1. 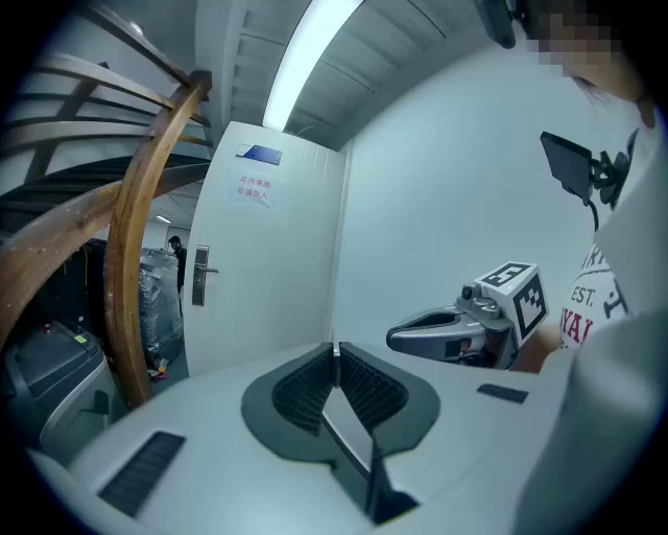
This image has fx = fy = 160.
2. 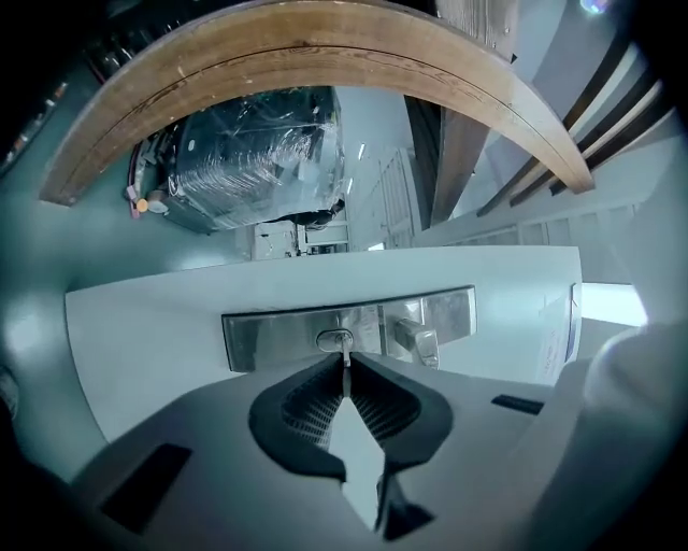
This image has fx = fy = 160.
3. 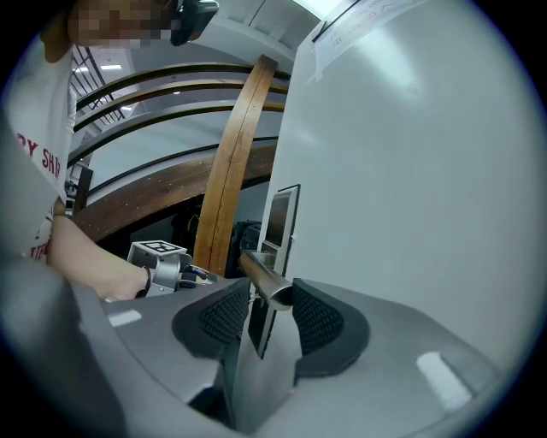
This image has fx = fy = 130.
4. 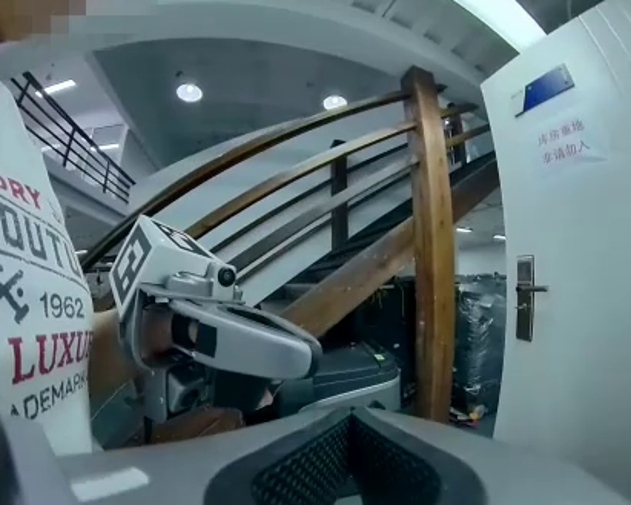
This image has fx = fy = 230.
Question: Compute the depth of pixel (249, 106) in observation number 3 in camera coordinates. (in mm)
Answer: 603

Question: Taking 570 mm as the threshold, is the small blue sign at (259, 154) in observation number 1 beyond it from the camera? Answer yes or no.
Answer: yes

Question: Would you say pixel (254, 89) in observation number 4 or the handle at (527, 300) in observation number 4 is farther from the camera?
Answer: pixel (254, 89) in observation number 4

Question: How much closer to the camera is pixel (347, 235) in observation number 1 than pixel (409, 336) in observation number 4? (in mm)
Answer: 594

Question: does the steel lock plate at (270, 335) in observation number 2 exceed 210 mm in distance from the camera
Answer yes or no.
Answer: no

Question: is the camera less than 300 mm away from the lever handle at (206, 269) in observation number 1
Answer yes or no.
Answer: no

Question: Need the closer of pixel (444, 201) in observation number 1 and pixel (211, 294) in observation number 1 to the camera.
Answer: pixel (444, 201) in observation number 1

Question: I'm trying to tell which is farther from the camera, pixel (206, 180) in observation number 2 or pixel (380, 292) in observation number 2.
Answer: pixel (206, 180) in observation number 2

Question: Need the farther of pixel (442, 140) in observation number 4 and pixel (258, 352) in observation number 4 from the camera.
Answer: pixel (442, 140) in observation number 4

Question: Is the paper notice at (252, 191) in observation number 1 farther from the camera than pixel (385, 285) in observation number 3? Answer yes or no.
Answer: yes

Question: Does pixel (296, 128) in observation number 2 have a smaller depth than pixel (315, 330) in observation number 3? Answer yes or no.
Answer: no

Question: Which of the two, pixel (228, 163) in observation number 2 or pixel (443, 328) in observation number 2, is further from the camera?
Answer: pixel (228, 163) in observation number 2

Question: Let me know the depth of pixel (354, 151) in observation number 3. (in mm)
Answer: 124

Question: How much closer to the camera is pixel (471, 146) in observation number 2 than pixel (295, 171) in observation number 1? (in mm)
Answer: 482

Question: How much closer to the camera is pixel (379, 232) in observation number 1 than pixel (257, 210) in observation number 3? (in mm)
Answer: 1254

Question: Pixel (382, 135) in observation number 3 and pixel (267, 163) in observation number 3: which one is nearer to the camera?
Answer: pixel (382, 135) in observation number 3

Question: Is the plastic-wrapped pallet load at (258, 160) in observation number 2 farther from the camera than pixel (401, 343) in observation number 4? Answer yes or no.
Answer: no

